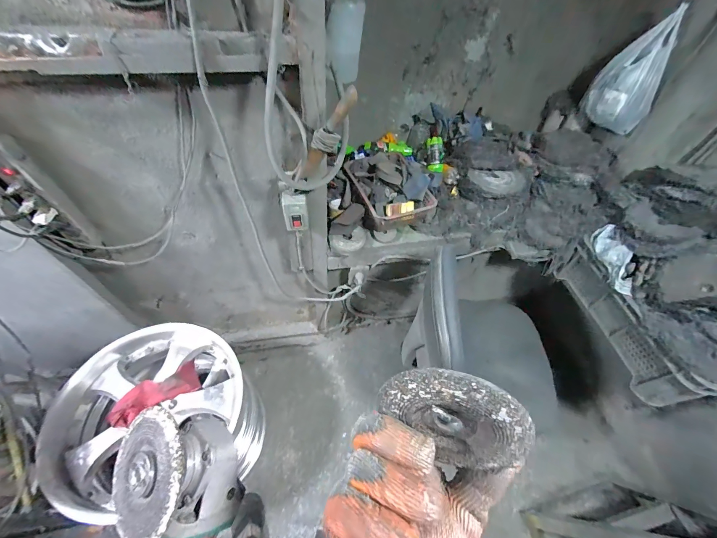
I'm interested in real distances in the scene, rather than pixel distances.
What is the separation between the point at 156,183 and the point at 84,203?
0.173 metres

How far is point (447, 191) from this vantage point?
1.039 metres

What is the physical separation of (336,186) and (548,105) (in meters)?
0.857

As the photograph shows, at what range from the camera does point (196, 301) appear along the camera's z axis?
1.160 meters

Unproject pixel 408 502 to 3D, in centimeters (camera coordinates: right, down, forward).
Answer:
(2.6, 12.1, 15.7)

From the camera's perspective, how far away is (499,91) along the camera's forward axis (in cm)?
108.9

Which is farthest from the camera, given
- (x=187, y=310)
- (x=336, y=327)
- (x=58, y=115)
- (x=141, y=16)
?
(x=336, y=327)

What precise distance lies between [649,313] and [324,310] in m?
1.015

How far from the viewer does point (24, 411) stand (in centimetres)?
80.4

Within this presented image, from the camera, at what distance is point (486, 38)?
0.943 meters

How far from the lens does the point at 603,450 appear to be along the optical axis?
1.162 m

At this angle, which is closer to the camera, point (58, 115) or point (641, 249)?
point (58, 115)

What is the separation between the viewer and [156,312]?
110.4cm

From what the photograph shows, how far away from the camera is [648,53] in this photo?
0.820 m

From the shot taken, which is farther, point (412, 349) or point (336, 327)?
point (336, 327)

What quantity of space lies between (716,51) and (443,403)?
119.4 cm

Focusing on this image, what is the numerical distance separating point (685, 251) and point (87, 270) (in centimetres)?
163.7

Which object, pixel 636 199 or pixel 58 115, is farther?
pixel 636 199

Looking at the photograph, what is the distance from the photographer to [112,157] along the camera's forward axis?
2.288ft

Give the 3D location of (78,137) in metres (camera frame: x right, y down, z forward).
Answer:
(-0.599, -0.281, 0.649)

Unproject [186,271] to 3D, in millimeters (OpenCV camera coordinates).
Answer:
(-586, 9, 1036)

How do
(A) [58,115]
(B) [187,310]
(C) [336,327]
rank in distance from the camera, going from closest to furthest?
(A) [58,115]
(B) [187,310]
(C) [336,327]

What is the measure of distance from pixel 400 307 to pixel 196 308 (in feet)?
2.819
